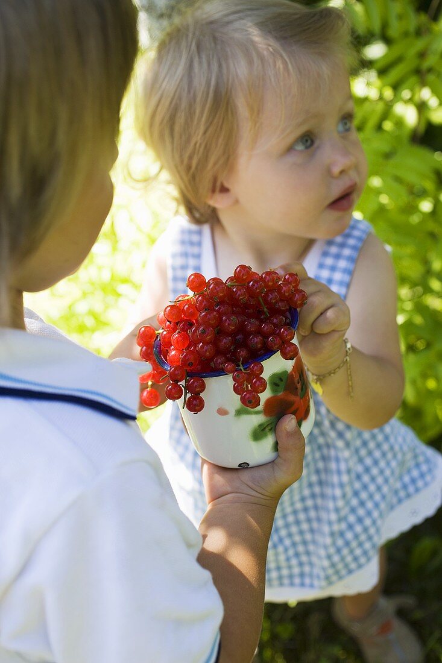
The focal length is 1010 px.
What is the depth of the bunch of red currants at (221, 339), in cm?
51.3
